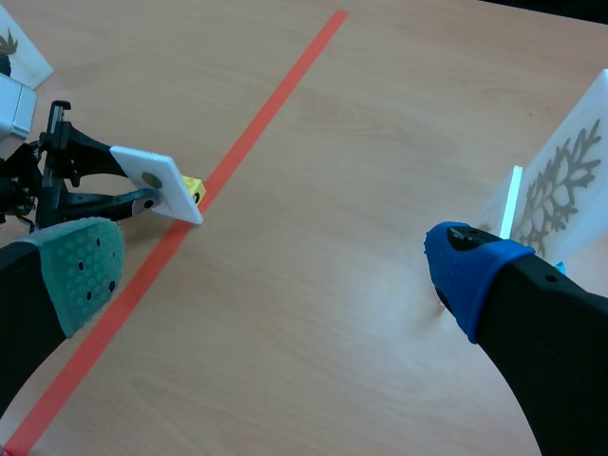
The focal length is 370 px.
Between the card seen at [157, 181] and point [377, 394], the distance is 25.1 centimeters.
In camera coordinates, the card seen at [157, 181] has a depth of 32.0 centimeters.
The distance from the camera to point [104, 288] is 10.2 centimeters.
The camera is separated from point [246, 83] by 46.0 centimeters.
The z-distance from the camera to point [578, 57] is 46.2 centimeters.
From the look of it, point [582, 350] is 6.2 centimeters from the camera.
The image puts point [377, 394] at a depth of 28.3 centimeters.
